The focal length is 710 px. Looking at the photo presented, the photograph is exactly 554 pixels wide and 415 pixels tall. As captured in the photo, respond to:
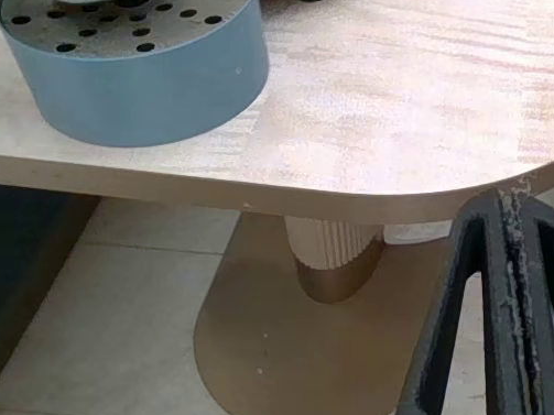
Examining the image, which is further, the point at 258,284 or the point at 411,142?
the point at 258,284

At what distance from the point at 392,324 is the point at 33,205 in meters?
0.565

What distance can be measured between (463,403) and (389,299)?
0.199m

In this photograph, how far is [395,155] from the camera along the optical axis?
32.6 centimetres

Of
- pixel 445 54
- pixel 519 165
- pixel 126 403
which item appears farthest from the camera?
pixel 126 403

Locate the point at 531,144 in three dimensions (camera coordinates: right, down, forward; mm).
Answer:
(117, -30, 317)

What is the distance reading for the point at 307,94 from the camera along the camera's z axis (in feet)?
1.223

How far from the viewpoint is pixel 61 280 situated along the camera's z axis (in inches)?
49.48

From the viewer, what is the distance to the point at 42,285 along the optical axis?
120.7cm

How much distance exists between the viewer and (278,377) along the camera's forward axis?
1058mm

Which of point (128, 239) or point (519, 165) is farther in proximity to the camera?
point (128, 239)

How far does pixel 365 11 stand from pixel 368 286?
767mm

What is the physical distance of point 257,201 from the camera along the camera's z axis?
1.103 feet

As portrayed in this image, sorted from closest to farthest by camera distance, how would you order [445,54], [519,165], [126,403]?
[519,165], [445,54], [126,403]

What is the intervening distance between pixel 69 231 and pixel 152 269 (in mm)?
146

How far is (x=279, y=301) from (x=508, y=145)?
859mm

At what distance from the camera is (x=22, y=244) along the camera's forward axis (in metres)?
1.144

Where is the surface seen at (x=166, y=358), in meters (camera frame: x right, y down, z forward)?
(-0.158, 0.226, 1.115)

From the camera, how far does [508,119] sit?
0.332m

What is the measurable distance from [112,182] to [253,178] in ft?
0.221

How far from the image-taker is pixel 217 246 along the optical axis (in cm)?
125.5

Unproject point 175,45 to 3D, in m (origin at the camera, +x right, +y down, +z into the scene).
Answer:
(-0.041, -0.069, 0.328)
